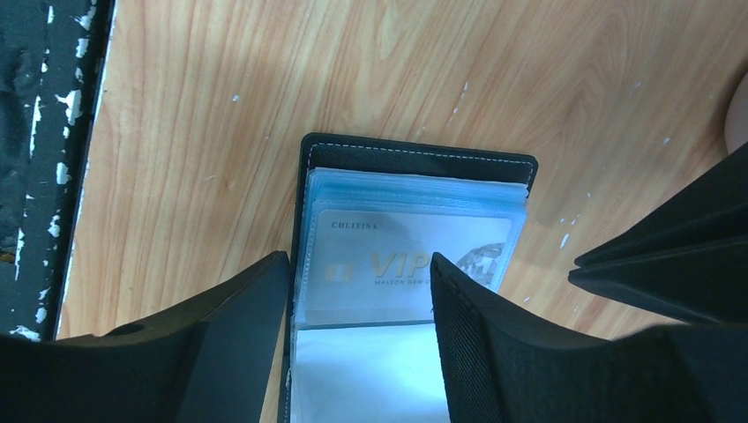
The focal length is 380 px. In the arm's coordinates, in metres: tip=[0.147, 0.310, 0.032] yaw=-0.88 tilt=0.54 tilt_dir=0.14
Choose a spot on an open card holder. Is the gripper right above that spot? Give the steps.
Open card holder: at (415, 152)
Where the gripper would land: (352, 253)
Offset right in the picture ≈ 0.028 m
Offset up in the picture ≈ 0.039 m
Picture right, in the arm's axes = (cos(yaw), sin(yaw)) = (cos(-0.88), sin(-0.88)) = (0.637, -0.771)
Picture up, in the arm's axes = (-sin(yaw), cos(yaw)) = (0.771, 0.637)
Move = offset right * picture right + offset up * picture up = 0.028 * (0.637, -0.771) + 0.039 * (0.771, 0.637) = (0.048, 0.003) m
Target = tip + move = (0.147, 0.310) + (0.048, 0.003) = (0.195, 0.313) m
Length of the move = sqrt(0.048^2 + 0.003^2) = 0.048 m
Lined up (within 0.02 m)? 0.048 >= 0.02, so no
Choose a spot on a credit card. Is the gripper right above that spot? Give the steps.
Credit card: at (397, 238)
Where the gripper would land: (352, 253)
Offset right in the picture ≈ 0.019 m
Offset up in the picture ≈ 0.005 m
Picture right, in the arm's axes = (cos(yaw), sin(yaw)) = (cos(-0.88), sin(-0.88)) = (0.637, -0.771)
Picture up, in the arm's axes = (-sin(yaw), cos(yaw)) = (0.771, 0.637)
Move = offset right * picture right + offset up * picture up = 0.019 * (0.637, -0.771) + 0.005 * (0.771, 0.637) = (0.016, -0.011) m
Target = tip + move = (0.147, 0.310) + (0.016, -0.011) = (0.163, 0.299) m
Length of the move = sqrt(0.016^2 + (-0.011)^2) = 0.019 m
Lined up (within 0.02 m)? 0.019 < 0.02, so yes
